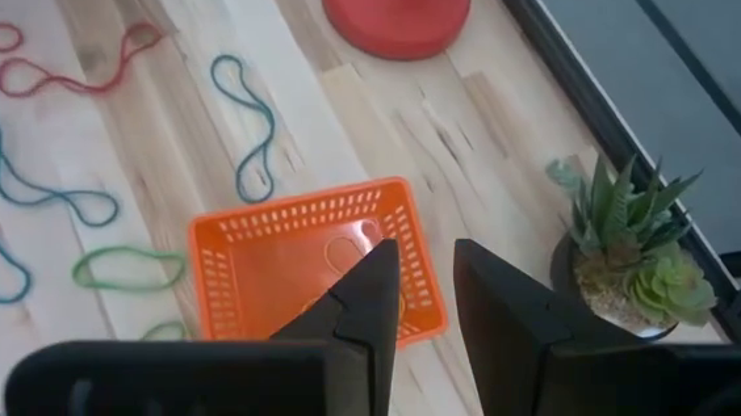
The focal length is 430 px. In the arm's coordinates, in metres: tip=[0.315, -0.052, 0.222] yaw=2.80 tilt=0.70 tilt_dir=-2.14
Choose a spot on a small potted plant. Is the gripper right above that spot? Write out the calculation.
Small potted plant: at (626, 270)
Spot straight below the gripper: (344, 302)
Gap right in the picture ≈ 0.186 m
Gap up in the picture ≈ 0.018 m
Picture right, in the arm's axes = (cos(yaw), sin(yaw)) = (cos(2.80), sin(2.80)) = (-0.942, 0.335)
Picture up, in the arm's axes = (-sin(yaw), cos(yaw)) = (-0.335, -0.942)
Move = gap right × picture right + gap up × picture up = 0.186 × (-0.942, 0.335) + 0.018 × (-0.335, -0.942) = (-0.181, 0.045) m
Goal = tip + move = (0.315, -0.052) + (-0.181, 0.045) = (0.134, -0.007) m
Length of the move = √((-0.181)² + 0.045²) = 0.187 m
Lined up (within 0.02 m)? 0.187 ≥ 0.02, so no
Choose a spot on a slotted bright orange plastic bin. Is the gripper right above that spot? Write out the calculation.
Slotted bright orange plastic bin: at (275, 249)
Spot straight below the gripper: (344, 302)
Gap right in the picture ≈ -0.056 m
Gap up in the picture ≈ 0.038 m
Picture right, in the arm's axes = (cos(yaw), sin(yaw)) = (cos(2.80), sin(2.80)) = (-0.942, 0.335)
Picture up, in the arm's axes = (-sin(yaw), cos(yaw)) = (-0.335, -0.942)
Move = gap right × picture right + gap up × picture up = -0.056 × (-0.942, 0.335) + 0.038 × (-0.335, -0.942) = (0.040, -0.055) m
Goal = tip + move = (0.315, -0.052) + (0.040, -0.055) = (0.355, -0.107) m
Length of the move = √(0.040² + (-0.055)²) = 0.068 m
Lined up (within 0.02 m)? 0.068 ≥ 0.02, so no
